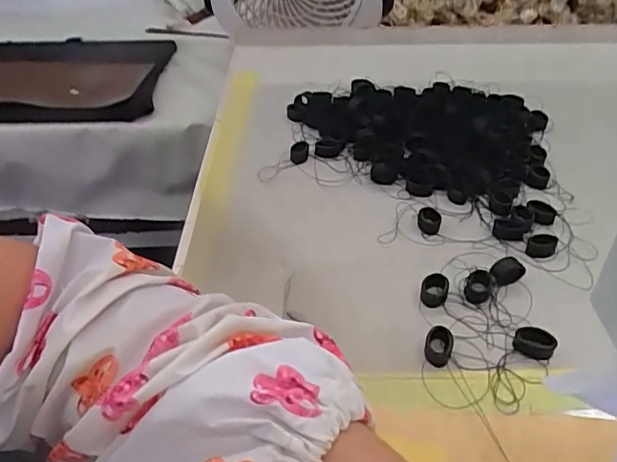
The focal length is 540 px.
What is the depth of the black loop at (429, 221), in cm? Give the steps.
Opposite edges: (429, 207), (429, 235)
Actual size ≈ 2.0 cm
Apparent size = 235 - 207 = 28 px
Depth = focal length × actual size / apparent size = 540 × 2.0 / 28 = 38.6 cm
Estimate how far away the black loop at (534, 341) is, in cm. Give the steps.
Opposite edges: (511, 343), (557, 343)
Actual size ≈ 2.5 cm
Apparent size = 557 - 511 = 46 px
Depth = focal length × actual size / apparent size = 540 × 2.5 / 46 = 29.3 cm
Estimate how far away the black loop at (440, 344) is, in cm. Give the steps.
Opposite edges: (438, 325), (438, 367)
Actual size ≈ 2.3 cm
Apparent size = 367 - 325 = 42 px
Depth = focal length × actual size / apparent size = 540 × 2.3 / 42 = 29.6 cm
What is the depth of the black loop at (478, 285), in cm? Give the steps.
Opposite edges: (478, 269), (478, 304)
Actual size ≈ 2.2 cm
Apparent size = 304 - 269 = 35 px
Depth = focal length × actual size / apparent size = 540 × 2.2 / 35 = 33.9 cm
